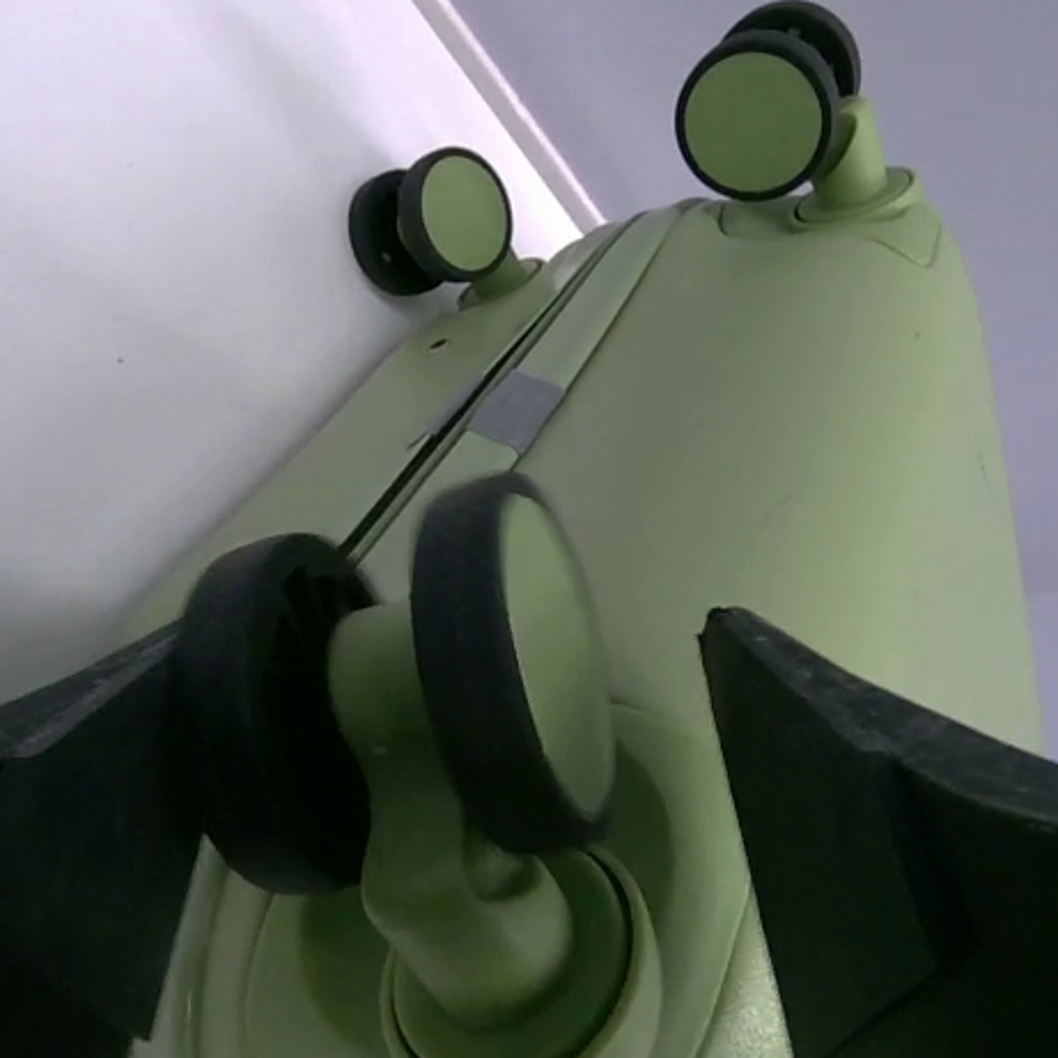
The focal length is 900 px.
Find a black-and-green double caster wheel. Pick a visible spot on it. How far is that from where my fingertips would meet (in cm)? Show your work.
Where the fingertips would meet: pixel (471, 618), depth ≈ 14.9 cm
Black-and-green double caster wheel: pixel (432, 226), depth ≈ 36.3 cm
Ahead = object depth - fingertip depth = 36.3 - 14.9 = 21.4 cm
Right of the fingertips ≈ -2.4 cm
Down from the fingertips ≈ -13.5 cm
Distance = √(ahead² + right² + down²) = √(21.4² + (-2.4)² + (-13.5)²) = 25.4 cm
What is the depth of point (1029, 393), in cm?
65.7
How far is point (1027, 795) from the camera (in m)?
0.068
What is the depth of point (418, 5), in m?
0.427
